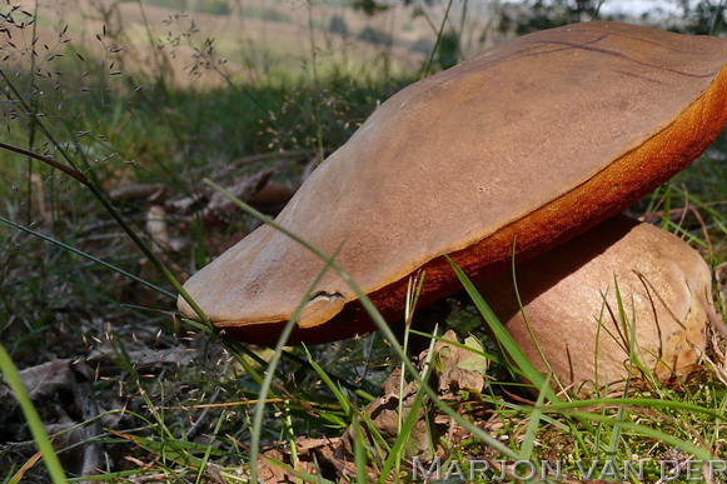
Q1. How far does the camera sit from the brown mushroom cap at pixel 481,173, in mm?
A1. ~192 millimetres.

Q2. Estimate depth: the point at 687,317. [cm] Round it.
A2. ~23 centimetres.

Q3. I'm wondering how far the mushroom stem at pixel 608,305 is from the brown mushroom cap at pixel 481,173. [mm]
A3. ~57 millimetres.

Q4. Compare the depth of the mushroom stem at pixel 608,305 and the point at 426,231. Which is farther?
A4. The mushroom stem at pixel 608,305.

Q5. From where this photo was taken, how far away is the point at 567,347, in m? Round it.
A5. ~0.22 metres.

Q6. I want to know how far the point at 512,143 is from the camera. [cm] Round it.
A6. ~19 centimetres.

